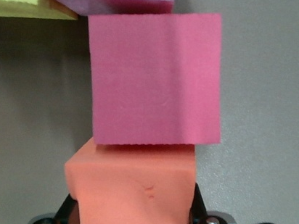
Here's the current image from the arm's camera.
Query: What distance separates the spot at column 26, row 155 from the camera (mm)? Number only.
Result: 200
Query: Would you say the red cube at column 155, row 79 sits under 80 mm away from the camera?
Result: no
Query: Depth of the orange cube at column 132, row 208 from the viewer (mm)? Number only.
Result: 132
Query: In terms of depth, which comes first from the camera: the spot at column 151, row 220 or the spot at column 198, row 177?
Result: spot at column 151, row 220
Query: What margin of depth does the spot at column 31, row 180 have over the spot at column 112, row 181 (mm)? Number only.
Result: 74
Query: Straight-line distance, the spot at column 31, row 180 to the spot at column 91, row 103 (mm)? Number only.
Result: 71
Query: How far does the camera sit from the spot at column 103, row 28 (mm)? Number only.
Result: 123
